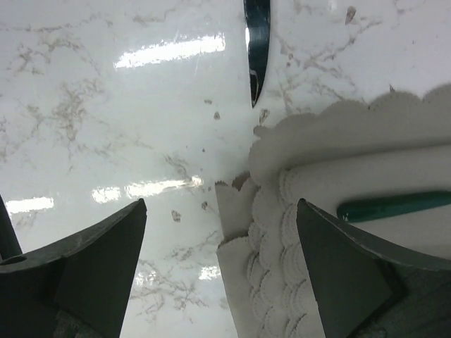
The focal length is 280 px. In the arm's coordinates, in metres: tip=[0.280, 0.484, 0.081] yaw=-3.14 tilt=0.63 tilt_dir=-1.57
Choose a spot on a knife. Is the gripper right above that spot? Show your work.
Knife: pixel (257, 10)
Going straight down, the gripper lands at: (221, 185)
Offset right in the image ≈ 0.024 m
Offset up in the image ≈ 0.115 m
Image right, in the arm's axes = (cos(yaw), sin(yaw)) = (cos(-3.14), sin(-3.14)) = (-1.000, -0.002)
Image up, in the arm's axes = (-sin(yaw), cos(yaw)) = (0.002, -1.000)
Move = offset right · image right + offset up · image up = 0.024 · (-1.000, -0.002) + 0.115 · (0.002, -1.000) = (-0.024, -0.115) m
Target = tip + move = (0.280, 0.484) + (-0.024, -0.115) = (0.256, 0.369) m
Length of the move = √((-0.024)² + (-0.115)²) = 0.117 m
Lined up (within 0.02 m)? 0.117 ≥ 0.02, so no
